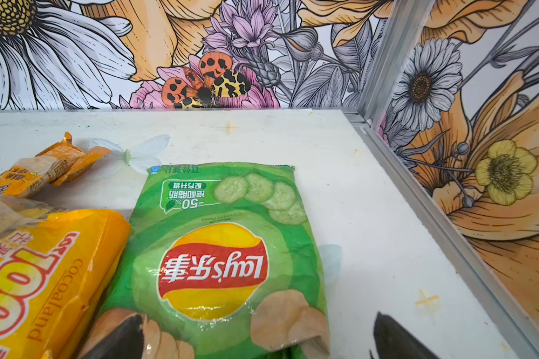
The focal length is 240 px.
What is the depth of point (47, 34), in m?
0.33
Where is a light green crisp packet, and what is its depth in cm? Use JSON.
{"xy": [220, 269], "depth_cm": 17.7}
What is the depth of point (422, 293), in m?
0.20
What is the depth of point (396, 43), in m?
0.38
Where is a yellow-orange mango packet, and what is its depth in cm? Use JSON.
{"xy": [22, 262], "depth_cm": 13.6}
